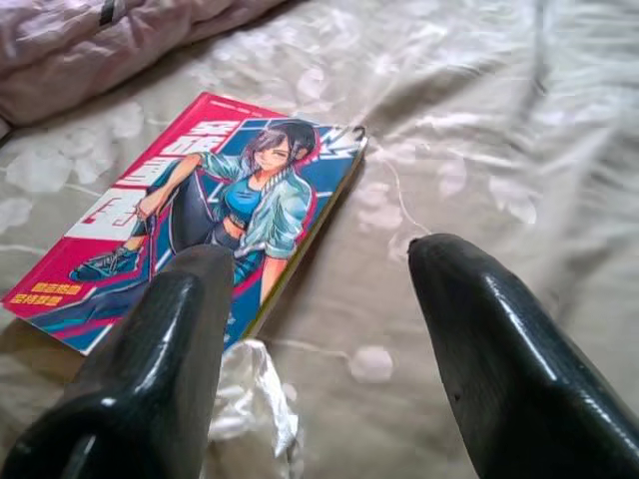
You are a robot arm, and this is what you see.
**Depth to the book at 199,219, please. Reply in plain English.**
The book at 199,219 sits 24.9 cm from the camera.

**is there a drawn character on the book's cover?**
yes, the cover shows a drawn character with dark hair.

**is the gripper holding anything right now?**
no, there's nothing between its two black fingers.

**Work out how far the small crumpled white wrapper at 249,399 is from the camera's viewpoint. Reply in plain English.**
Along the camera's viewing axis, the small crumpled white wrapper at 249,399 is 17.5 cm out.

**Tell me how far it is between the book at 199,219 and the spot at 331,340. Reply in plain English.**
Measured in 3D, the distance from the book at 199,219 to the spot at 331,340 is 11.1 cm.

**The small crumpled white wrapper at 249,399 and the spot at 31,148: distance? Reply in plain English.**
The vector from the small crumpled white wrapper at 249,399 to the spot at 31,148 has a length of 27.6 cm.

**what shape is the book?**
it's rectangular.

